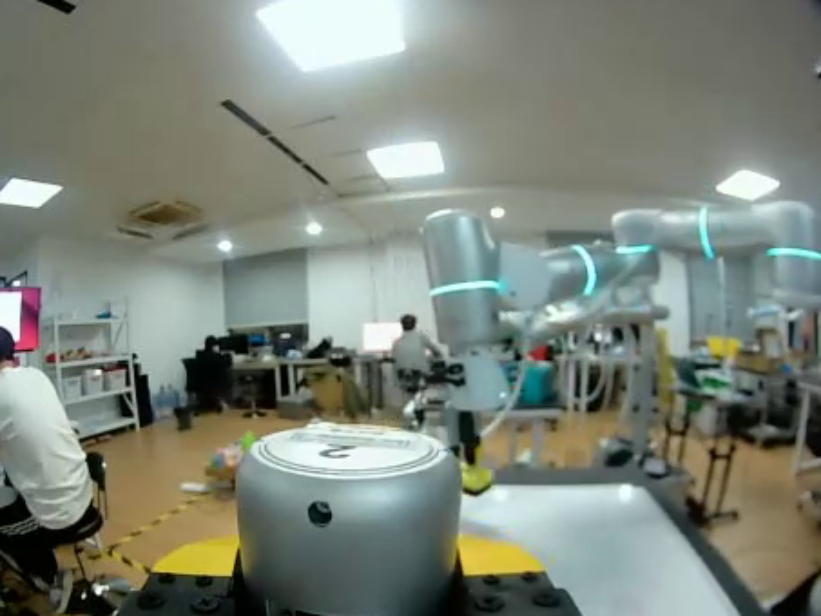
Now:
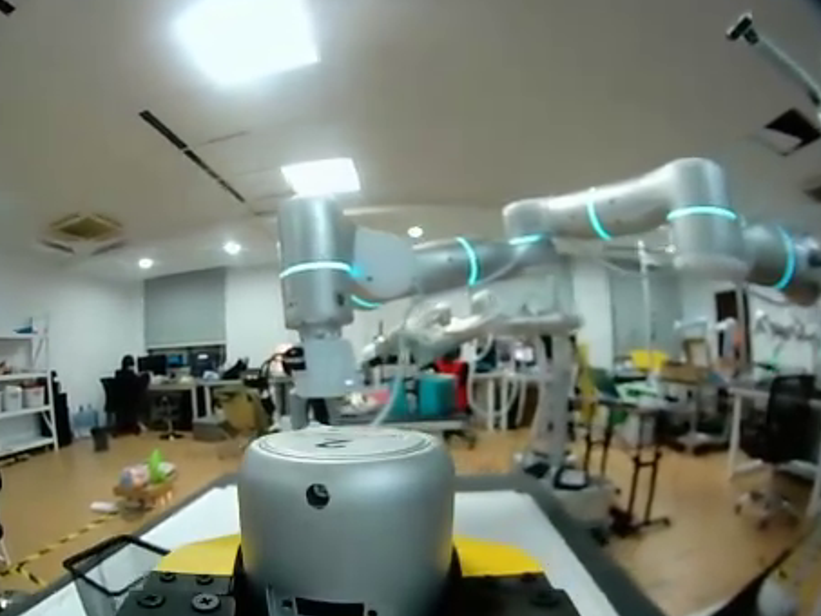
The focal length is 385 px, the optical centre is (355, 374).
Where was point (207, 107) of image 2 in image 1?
[291, 95]
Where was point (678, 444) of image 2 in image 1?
[749, 436]
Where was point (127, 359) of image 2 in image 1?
[210, 340]
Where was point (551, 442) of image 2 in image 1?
[636, 429]
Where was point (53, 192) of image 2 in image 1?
[130, 182]
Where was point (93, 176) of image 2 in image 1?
[172, 164]
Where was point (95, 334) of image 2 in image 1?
[174, 316]
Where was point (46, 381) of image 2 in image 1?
[127, 363]
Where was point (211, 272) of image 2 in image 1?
[292, 252]
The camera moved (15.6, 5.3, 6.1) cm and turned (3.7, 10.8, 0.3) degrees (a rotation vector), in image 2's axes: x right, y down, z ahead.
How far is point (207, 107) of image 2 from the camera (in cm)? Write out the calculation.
In image 1: (291, 95)
Lens distortion: too large to triangulate
Estimated depth ~ 187.1 cm
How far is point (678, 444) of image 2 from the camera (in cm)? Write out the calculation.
In image 1: (749, 436)
Lens distortion: too large to triangulate
Estimated depth ~ 278.9 cm
